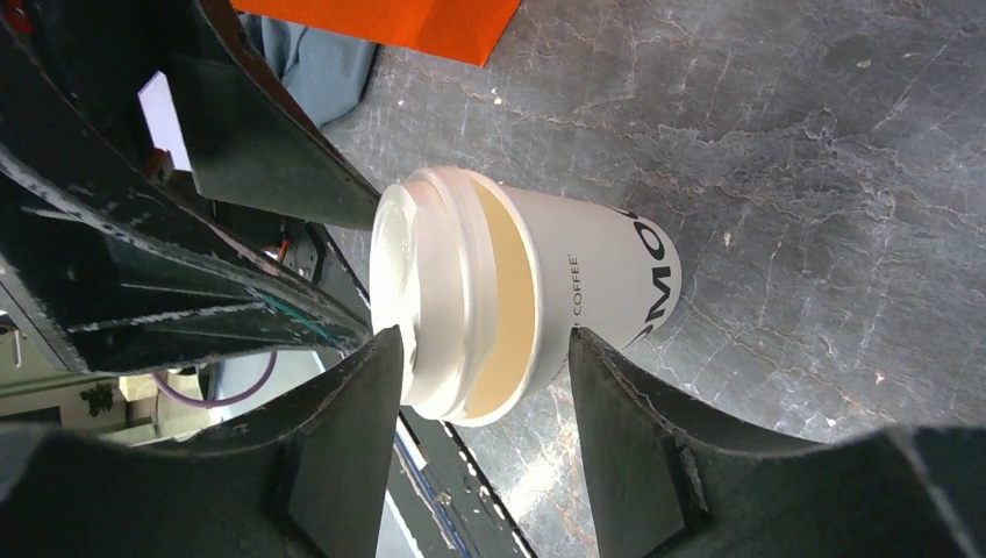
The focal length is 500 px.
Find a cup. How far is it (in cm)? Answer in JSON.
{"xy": [508, 264], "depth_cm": 14.7}
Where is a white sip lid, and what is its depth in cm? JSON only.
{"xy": [433, 267], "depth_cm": 14.4}
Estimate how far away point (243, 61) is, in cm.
16.2
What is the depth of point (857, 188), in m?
0.18
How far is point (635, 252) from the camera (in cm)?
19.8
